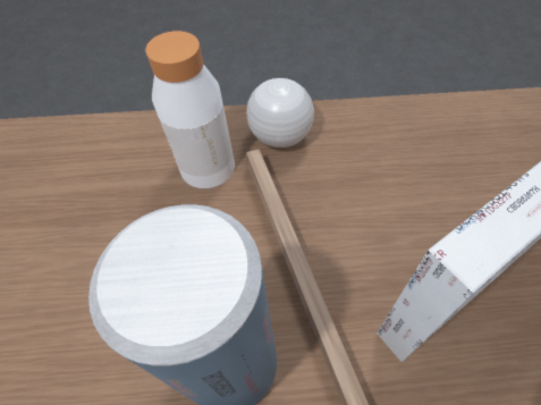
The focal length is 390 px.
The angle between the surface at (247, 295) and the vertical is 46 deg.
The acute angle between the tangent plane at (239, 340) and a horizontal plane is 90 deg.
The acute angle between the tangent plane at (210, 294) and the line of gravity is 90 deg.
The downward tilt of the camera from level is 56 deg.
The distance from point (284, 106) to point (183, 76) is 0.081 meters.
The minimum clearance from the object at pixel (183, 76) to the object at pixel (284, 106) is 0.018 meters.
